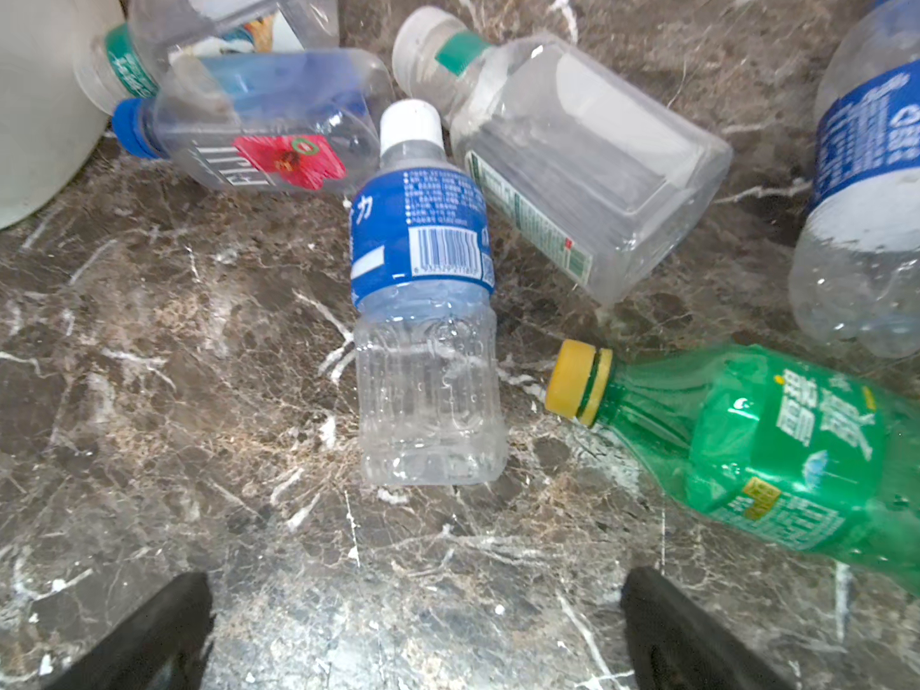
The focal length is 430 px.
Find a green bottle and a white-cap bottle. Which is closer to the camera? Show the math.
Green bottle: pixel (881, 484), depth ~ 12.6 cm
White-cap bottle: pixel (432, 428), depth ~ 16.2 cm
Depths: 12.6 < 16.2
Closer to the camera: green bottle
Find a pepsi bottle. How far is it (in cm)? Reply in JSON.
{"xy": [910, 255], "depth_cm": 14.0}
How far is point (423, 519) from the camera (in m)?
0.21
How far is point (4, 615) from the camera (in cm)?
25.0
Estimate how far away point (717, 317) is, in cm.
19.8
